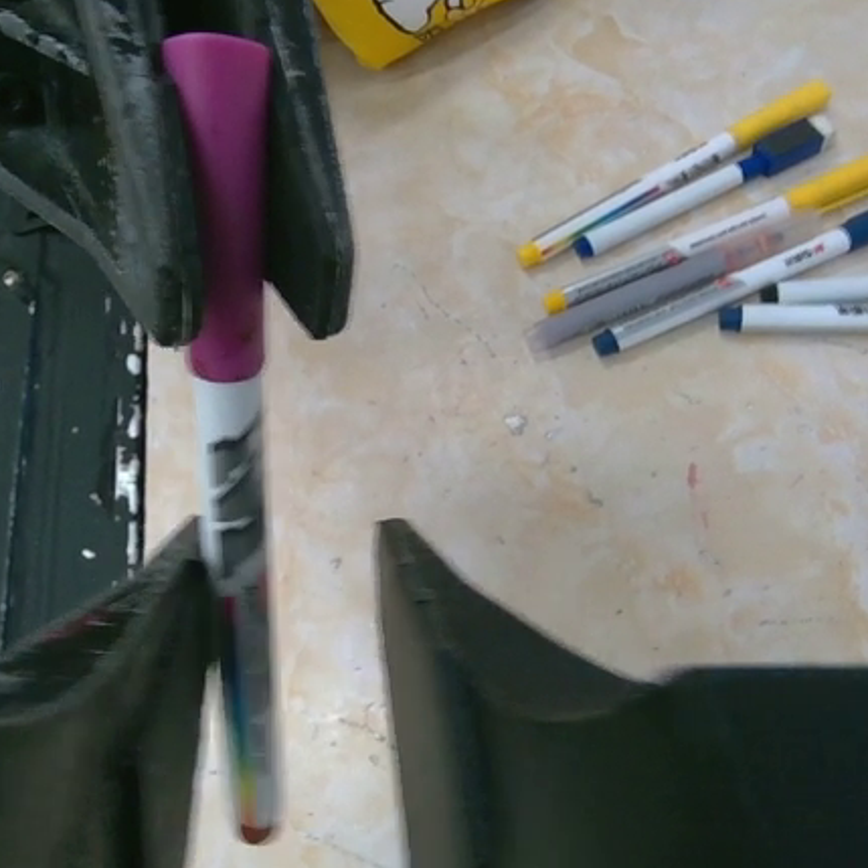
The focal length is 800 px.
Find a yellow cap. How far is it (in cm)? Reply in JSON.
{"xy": [804, 100], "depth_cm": 32.5}
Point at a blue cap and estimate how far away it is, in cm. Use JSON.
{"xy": [733, 316], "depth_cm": 29.9}
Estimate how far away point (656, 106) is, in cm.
35.7
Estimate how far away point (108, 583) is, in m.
0.34
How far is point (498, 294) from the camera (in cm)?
34.3
